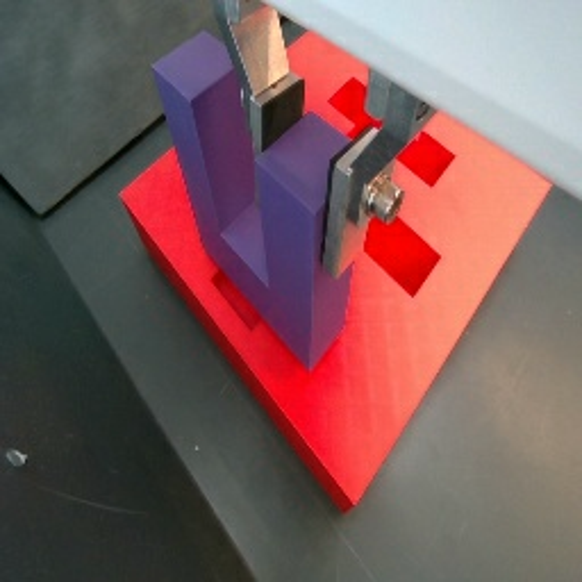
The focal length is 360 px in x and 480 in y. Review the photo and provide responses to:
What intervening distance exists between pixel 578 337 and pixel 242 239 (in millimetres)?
264

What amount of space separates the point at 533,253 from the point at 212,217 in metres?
0.272

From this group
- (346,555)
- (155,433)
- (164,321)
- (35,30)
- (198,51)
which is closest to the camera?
(198,51)

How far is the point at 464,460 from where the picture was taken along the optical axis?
0.240 meters

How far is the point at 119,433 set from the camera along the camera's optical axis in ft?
0.693

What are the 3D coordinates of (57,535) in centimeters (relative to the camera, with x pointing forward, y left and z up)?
(13.3, 8.5, -6.8)

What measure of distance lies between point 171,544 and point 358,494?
9.8 cm

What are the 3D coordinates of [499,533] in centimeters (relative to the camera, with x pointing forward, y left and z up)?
(22.4, -13.7, -11.4)

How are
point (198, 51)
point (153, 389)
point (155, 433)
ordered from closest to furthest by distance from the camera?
point (198, 51) → point (155, 433) → point (153, 389)

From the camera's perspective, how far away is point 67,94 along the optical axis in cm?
32.6

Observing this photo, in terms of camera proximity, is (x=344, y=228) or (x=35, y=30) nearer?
(x=344, y=228)

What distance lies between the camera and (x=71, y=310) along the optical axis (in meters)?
0.267

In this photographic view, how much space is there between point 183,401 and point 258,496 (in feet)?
0.247

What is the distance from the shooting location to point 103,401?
0.719 ft

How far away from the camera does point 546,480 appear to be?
0.234 m

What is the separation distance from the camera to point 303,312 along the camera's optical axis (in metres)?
0.166

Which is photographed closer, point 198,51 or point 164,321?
point 198,51

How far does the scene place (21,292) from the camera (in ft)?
0.746

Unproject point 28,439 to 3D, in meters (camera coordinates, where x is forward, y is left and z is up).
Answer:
(0.152, 0.111, -0.048)

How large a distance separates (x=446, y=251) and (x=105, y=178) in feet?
1.021

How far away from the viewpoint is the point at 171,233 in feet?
0.828

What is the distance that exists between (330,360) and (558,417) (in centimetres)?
17.3

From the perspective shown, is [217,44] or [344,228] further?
[217,44]
